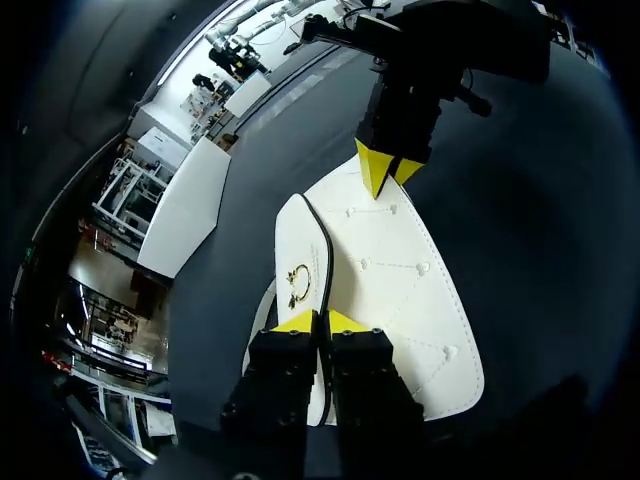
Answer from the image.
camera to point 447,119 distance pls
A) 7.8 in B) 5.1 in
A

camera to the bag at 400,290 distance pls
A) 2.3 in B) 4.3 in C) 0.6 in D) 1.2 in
B

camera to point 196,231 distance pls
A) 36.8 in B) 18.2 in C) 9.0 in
B

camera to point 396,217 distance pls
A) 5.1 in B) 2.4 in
A

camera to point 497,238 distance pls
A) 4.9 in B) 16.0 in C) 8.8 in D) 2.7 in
A

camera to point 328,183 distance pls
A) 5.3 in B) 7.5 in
B

